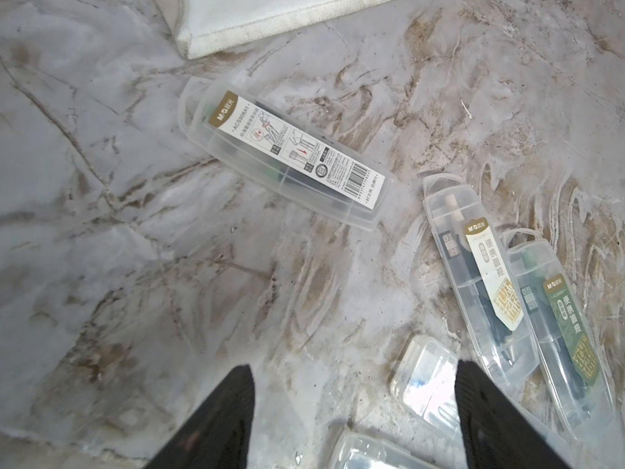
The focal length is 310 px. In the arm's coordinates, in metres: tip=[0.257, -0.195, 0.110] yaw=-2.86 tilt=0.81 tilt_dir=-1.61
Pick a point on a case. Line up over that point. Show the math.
Case: at (278, 152)
Going straight down, the gripper lands at: (306, 341)
Error right in the picture ≈ -0.025 m
Error up in the picture ≈ 0.103 m
Picture right, in the arm's axes = (cos(yaw), sin(yaw)) = (cos(-2.86), sin(-2.86)) = (-0.961, -0.278)
Picture up, in the arm's axes = (-sin(yaw), cos(yaw)) = (0.278, -0.961)
Move = error right × picture right + error up × picture up = -0.025 × (-0.961, -0.278) + 0.103 × (0.278, -0.961) = (0.053, -0.092) m
New position = tip + move = (0.257, -0.195) + (0.053, -0.092) = (0.310, -0.287) m
Length of the move = √(0.053² + (-0.092)²) = 0.106 m
Already lined up (within 0.02 m)? 0.106 ≥ 0.02, so no
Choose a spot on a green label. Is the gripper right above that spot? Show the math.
Green label: at (568, 315)
Going straight down, the gripper lands at: (306, 341)
Error right in the picture ≈ 0.186 m
Error up in the picture ≈ 0.012 m
Picture right, in the arm's axes = (cos(yaw), sin(yaw)) = (cos(-2.86), sin(-2.86)) = (-0.961, -0.278)
Picture up, in the arm's axes = (-sin(yaw), cos(yaw)) = (0.278, -0.961)
Move = error right × picture right + error up × picture up = 0.186 × (-0.961, -0.278) + 0.012 × (0.278, -0.961) = (-0.175, -0.063) m
New position = tip + move = (0.257, -0.195) + (-0.175, -0.063) = (0.082, -0.258) m
Length of the move = √((-0.175)² + (-0.063)²) = 0.186 m
Lined up (within 0.02 m)? 0.186 ≥ 0.02, so no
